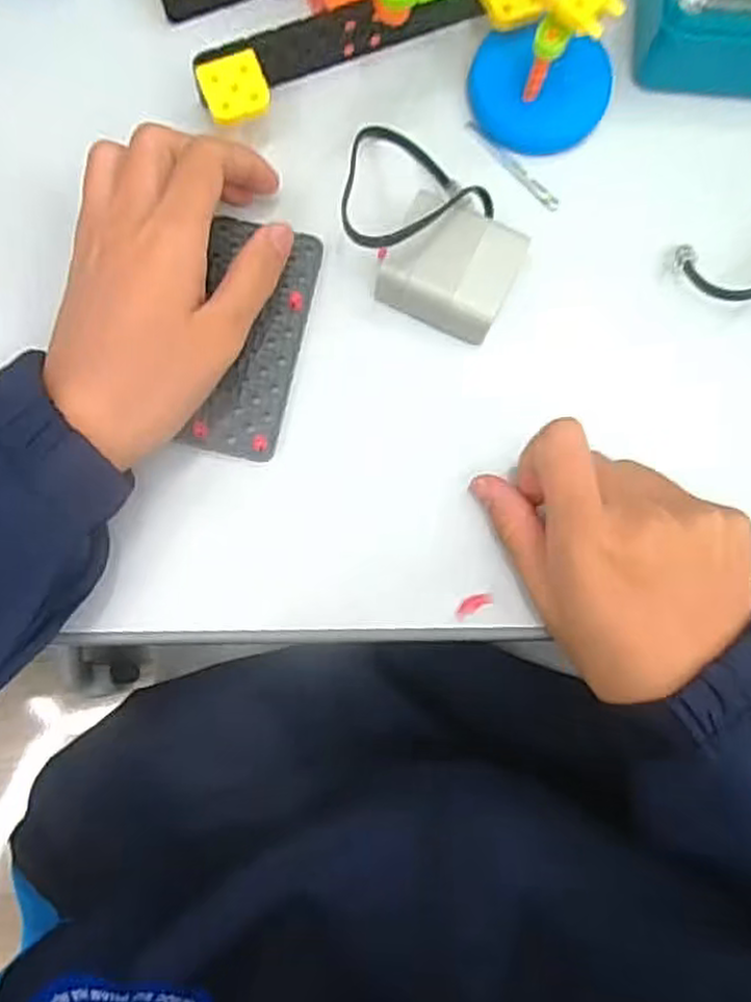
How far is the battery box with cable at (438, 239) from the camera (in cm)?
30.6
